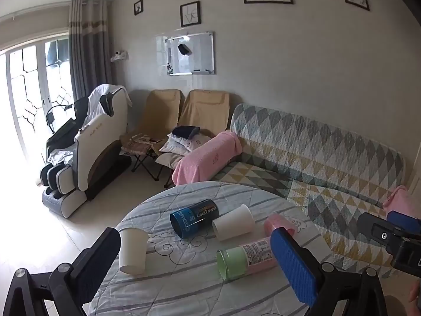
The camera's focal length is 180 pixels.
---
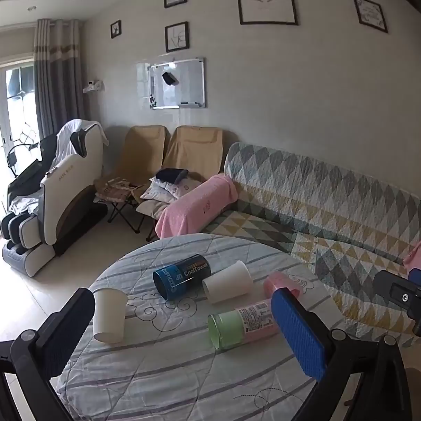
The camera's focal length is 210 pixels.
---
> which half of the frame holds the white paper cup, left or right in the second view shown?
left
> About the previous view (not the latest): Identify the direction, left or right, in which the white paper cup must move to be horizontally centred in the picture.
right
